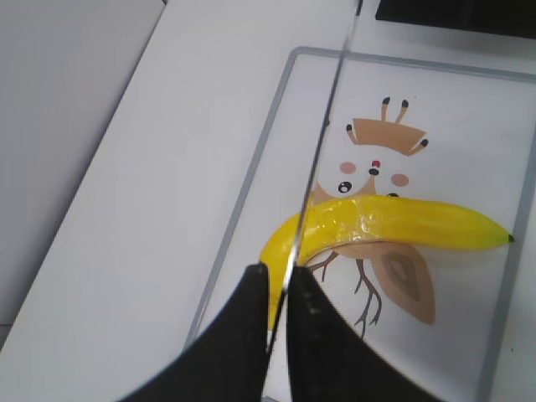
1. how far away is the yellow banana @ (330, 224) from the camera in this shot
around 30.7 cm
